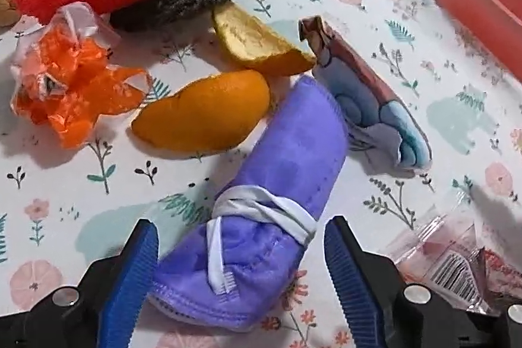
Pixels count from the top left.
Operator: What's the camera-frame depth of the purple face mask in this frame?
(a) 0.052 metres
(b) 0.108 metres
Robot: b
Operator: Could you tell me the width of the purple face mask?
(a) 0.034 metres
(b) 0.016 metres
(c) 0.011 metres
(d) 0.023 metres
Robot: a
